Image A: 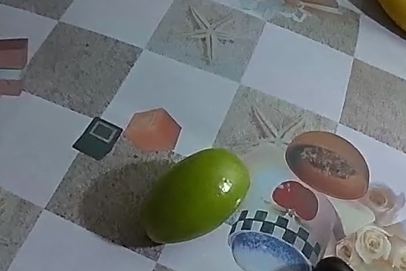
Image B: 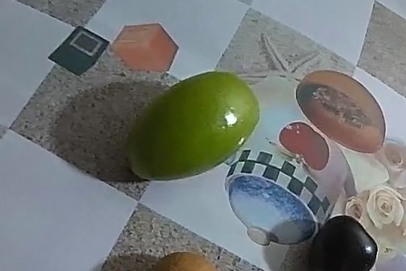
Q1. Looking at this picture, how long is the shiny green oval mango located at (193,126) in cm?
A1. 5.7

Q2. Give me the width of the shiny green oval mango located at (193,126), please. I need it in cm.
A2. 3.5

